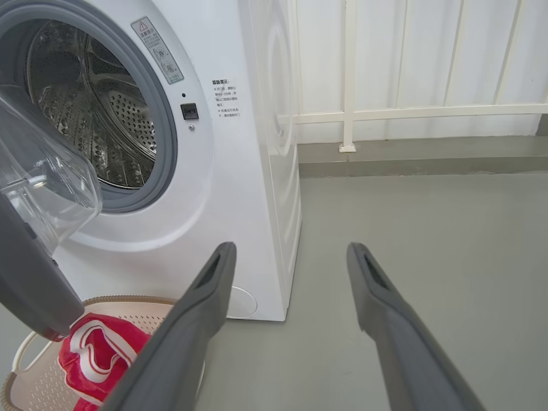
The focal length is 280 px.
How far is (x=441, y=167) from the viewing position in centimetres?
107.9

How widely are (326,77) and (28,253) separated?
110.3 centimetres

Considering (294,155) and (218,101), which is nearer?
(218,101)

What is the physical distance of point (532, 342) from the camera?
48.6cm

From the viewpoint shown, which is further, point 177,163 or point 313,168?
point 313,168

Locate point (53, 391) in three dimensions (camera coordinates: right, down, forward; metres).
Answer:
(-0.384, 0.323, 0.476)

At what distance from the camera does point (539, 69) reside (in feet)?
3.222

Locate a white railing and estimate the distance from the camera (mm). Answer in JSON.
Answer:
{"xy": [460, 108], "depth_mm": 1082}

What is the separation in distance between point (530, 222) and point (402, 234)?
0.368 metres

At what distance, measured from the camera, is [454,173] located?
1.075 m

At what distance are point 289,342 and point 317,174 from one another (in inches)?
29.75

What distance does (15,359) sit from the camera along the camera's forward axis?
1.437 feet

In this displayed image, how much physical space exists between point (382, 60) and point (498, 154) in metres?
0.566

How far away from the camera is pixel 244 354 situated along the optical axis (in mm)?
549

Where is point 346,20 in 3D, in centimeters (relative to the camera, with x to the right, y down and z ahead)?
(25.1, -64.5, 96.2)

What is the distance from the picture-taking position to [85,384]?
0.387m

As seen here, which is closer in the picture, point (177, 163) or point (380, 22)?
point (177, 163)

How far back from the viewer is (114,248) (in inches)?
21.30
